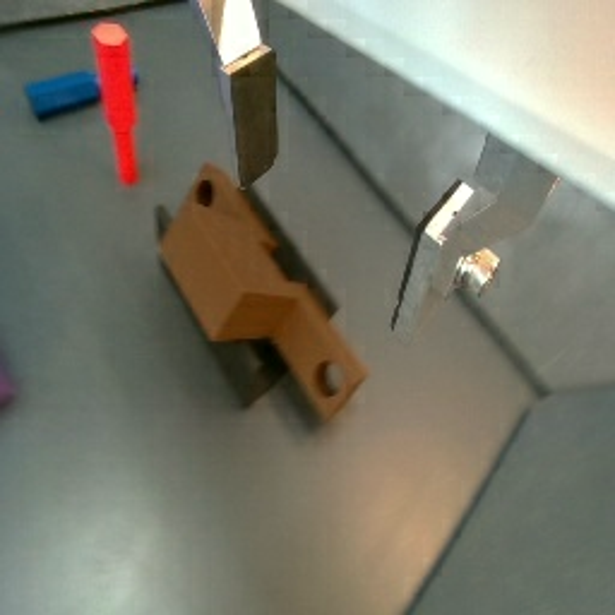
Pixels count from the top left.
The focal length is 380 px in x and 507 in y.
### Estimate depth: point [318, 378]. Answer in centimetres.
26.5

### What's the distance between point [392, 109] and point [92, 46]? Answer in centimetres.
33.3

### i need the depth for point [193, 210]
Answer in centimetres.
22.0

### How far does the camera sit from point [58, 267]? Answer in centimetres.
28.8

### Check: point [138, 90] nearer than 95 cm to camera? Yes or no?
yes

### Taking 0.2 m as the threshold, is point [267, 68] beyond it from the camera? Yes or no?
no

